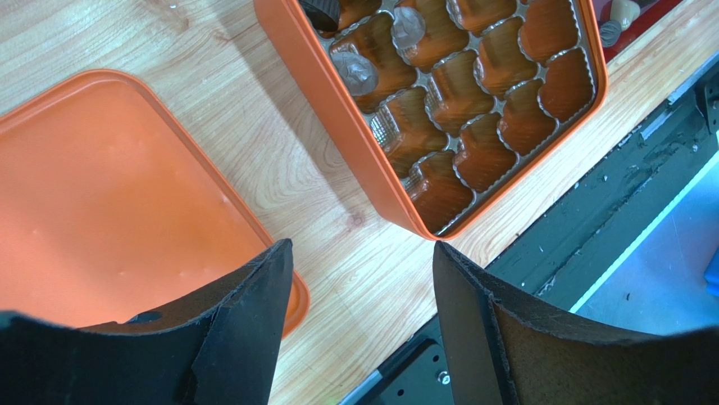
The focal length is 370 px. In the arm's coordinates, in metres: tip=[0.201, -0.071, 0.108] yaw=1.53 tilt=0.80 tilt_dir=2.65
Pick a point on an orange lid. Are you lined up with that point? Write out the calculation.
Orange lid: pixel (131, 225)
Going straight down, the gripper lands at: (300, 209)
Offset right in the image ≈ -0.097 m
Offset up in the image ≈ -0.002 m
Image right, in the arm's axes = (cos(yaw), sin(yaw)) = (cos(1.53), sin(1.53)) = (0.041, 0.999)
Image up, in the arm's axes = (-sin(yaw), cos(yaw)) = (-0.999, 0.041)
Move = offset right · image right + offset up · image up = -0.097 · (0.041, 0.999) + (-0.002) · (-0.999, 0.041) = (-0.002, -0.097) m
Goal = tip + move = (0.201, -0.071) + (-0.002, -0.097) = (0.199, -0.168) m
Length of the move = √((-0.002)² + (-0.097)²) = 0.097 m
Lined up (within 0.02 m)? 0.097 ≥ 0.02, so no
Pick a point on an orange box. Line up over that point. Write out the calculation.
Orange box: pixel (525, 117)
Going straight down, the gripper lands at: (300, 209)
Offset right in the image ≈ 0.164 m
Offset up in the image ≈ 0.065 m
Image right, in the arm's axes = (cos(yaw), sin(yaw)) = (cos(1.53), sin(1.53)) = (0.041, 0.999)
Image up, in the arm's axes = (-sin(yaw), cos(yaw)) = (-0.999, 0.041)
Move = offset right · image right + offset up · image up = 0.164 · (0.041, 0.999) + 0.065 · (-0.999, 0.041) = (-0.058, 0.167) m
Goal = tip + move = (0.201, -0.071) + (-0.058, 0.167) = (0.143, 0.096) m
Length of the move = √((-0.058)² + 0.167²) = 0.177 m
Already lined up (within 0.02 m)? 0.177 ≥ 0.02, so no
